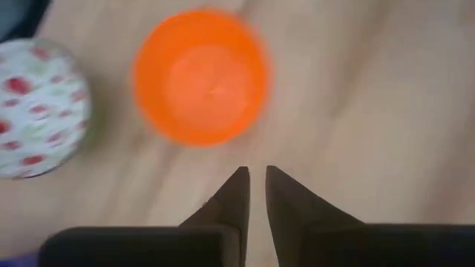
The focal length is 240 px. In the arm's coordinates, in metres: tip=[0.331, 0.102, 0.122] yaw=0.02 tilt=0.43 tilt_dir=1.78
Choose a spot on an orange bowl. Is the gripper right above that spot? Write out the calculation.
Orange bowl: at (202, 75)
Going straight down, the gripper lands at: (258, 162)
Offset right in the image ≈ -0.056 m
Offset up in the image ≈ 0.087 m
Image right, in the arm's axes = (cos(yaw), sin(yaw)) = (cos(0.02), sin(0.02)) = (1.000, 0.020)
Image up, in the arm's axes = (-sin(yaw), cos(yaw)) = (-0.020, 1.000)
Move = offset right × image right + offset up × image up = -0.056 × (1.000, 0.020) + 0.087 × (-0.020, 1.000) = (-0.058, 0.086) m
Goal = tip + move = (0.331, 0.102) + (-0.058, 0.086) = (0.273, 0.188) m
Distance to move = √((-0.058)² + 0.086²) = 0.104 m
Lined up (within 0.02 m)? 0.104 ≥ 0.02, so no
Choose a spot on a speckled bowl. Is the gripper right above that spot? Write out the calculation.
Speckled bowl: at (45, 100)
Going straight down, the gripper lands at: (258, 162)
Offset right in the image ≈ -0.191 m
Offset up in the image ≈ 0.056 m
Image right, in the arm's axes = (cos(yaw), sin(yaw)) = (cos(0.02), sin(0.02)) = (1.000, 0.020)
Image up, in the arm's axes = (-sin(yaw), cos(yaw)) = (-0.020, 1.000)
Move = offset right × image right + offset up × image up = -0.191 × (1.000, 0.020) + 0.056 × (-0.020, 1.000) = (-0.192, 0.052) m
Goal = tip + move = (0.331, 0.102) + (-0.192, 0.052) = (0.139, 0.154) m
Distance to move = √((-0.192)² + 0.052²) = 0.199 m
Lined up (within 0.02 m)? 0.199 ≥ 0.02, so no
